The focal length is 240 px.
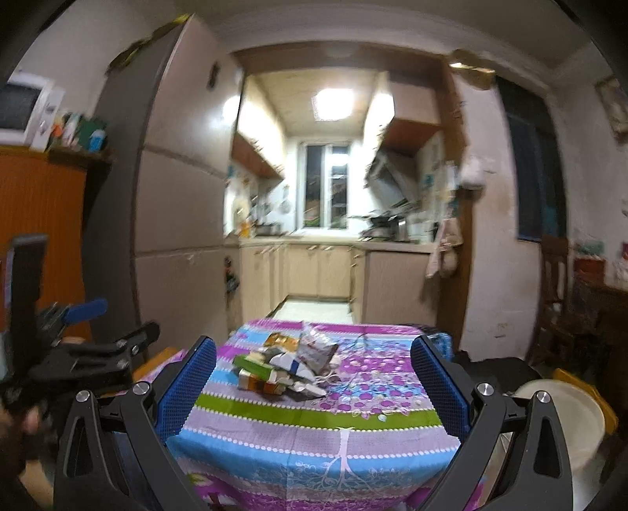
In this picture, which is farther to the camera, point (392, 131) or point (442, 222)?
point (392, 131)

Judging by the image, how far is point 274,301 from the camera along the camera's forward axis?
7.909 feet

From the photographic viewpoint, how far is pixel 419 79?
1250 millimetres

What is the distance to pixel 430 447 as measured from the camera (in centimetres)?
25.5

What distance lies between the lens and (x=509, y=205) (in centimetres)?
104.9

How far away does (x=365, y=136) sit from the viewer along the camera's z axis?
108.72 inches

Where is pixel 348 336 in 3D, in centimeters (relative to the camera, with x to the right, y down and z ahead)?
(10.5, 20.3, 69.9)

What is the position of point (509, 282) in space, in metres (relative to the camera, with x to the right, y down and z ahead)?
(1.183, 0.082, 1.098)

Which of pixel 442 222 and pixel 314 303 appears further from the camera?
pixel 314 303

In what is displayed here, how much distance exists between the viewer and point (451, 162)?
1.20 metres

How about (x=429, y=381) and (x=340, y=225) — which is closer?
(x=429, y=381)

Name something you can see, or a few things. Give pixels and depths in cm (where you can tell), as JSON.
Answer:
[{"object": "striped tablecloth", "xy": [314, 440], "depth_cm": 29.3}, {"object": "white bucket", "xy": [561, 417]}]

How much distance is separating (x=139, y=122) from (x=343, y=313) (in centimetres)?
247.3

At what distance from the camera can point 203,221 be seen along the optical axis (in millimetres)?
937

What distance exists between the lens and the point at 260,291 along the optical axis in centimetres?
194.8

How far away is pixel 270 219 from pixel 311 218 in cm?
59.2

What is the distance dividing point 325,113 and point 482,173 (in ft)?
6.98

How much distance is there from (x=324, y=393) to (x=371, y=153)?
245.7cm
